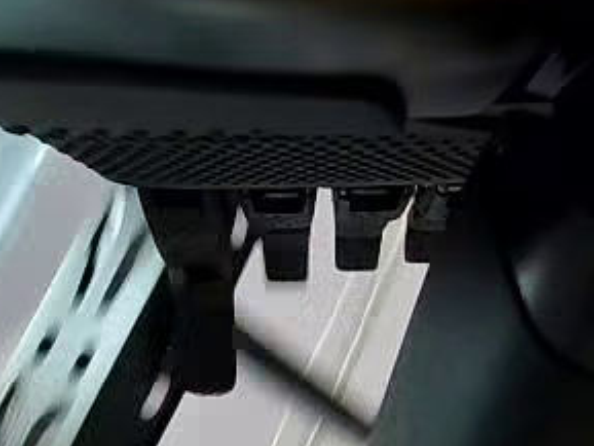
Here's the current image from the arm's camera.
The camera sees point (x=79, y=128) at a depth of 70 millimeters.
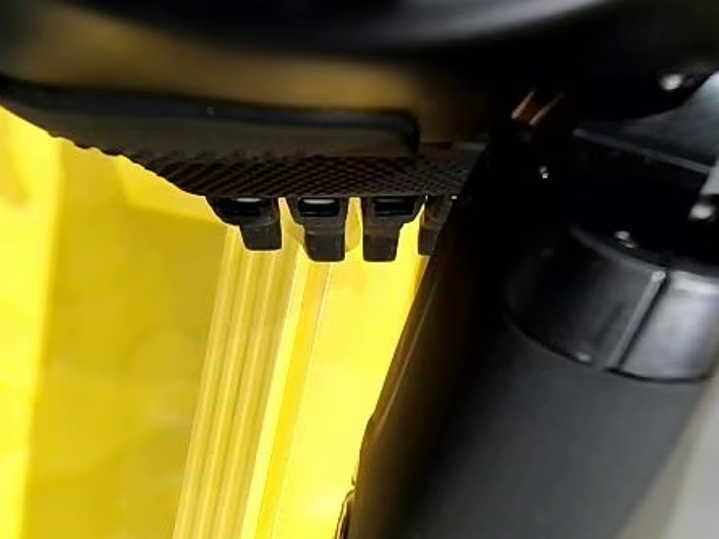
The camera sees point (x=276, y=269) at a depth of 206 millimeters.
